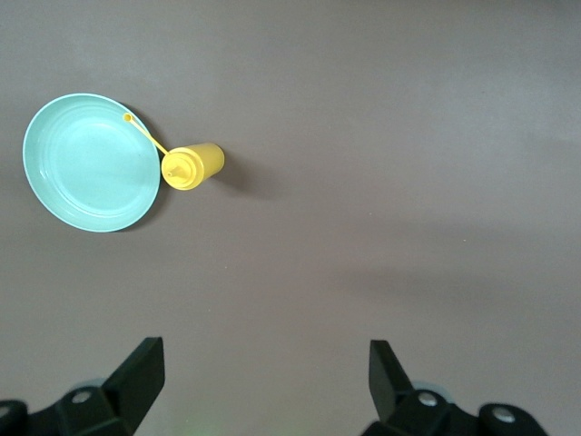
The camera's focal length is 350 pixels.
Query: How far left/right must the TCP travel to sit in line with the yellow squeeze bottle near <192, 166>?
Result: 9.8 cm left
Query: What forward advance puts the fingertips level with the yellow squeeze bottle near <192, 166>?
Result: roughly 24.0 cm
